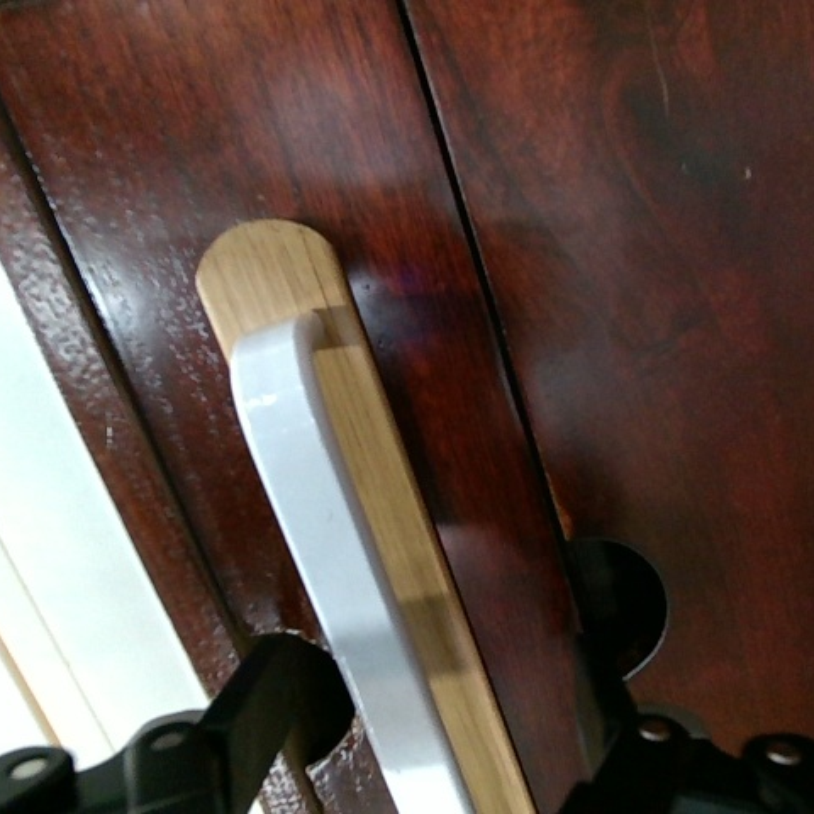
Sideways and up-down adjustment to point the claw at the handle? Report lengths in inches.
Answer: 0.5 in left and 1.1 in up
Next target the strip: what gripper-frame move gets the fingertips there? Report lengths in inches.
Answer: 0.3 in left, 1.3 in up and 0.4 in back
